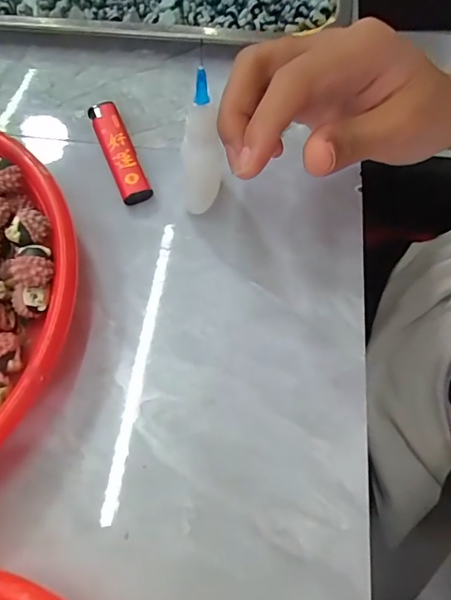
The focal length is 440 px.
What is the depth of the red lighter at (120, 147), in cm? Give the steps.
Edges: (99, 103), (141, 202)
Actual size ≈ 6.8 cm
Apparent size = √((141 - 99)² + (202 - 103)²) = 108 px
Depth = focal length × actual size / apparent size = 440 × 6.8 / 108 = 27.7 cm
